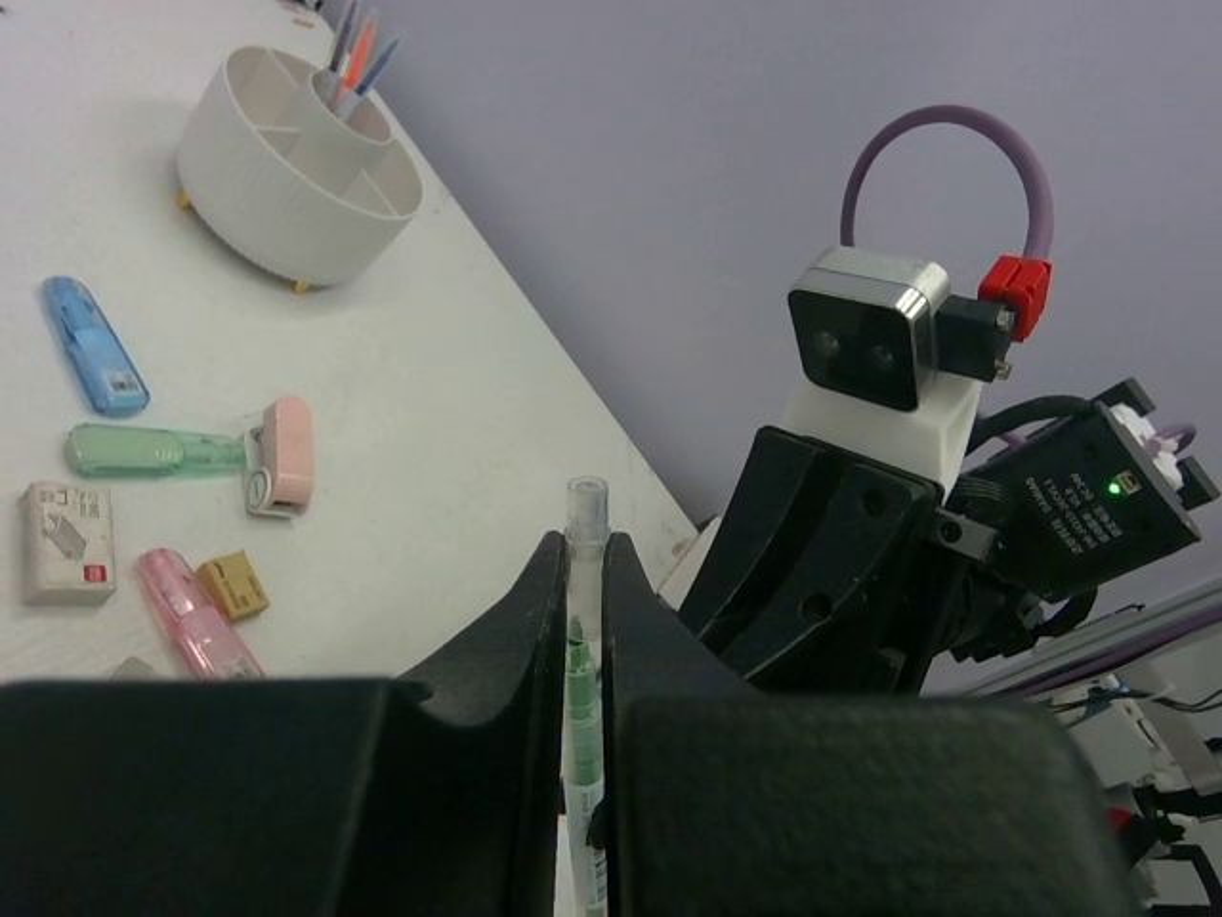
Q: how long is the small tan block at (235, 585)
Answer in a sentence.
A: The longest measurement of the small tan block at (235, 585) is around 3.4 cm.
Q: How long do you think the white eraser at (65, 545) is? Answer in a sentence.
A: Physically, the white eraser at (65, 545) is about 5.4 cm in length.
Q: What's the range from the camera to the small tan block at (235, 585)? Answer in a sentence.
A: Relative to the camera, the small tan block at (235, 585) sits at a depth of 37.2 cm.
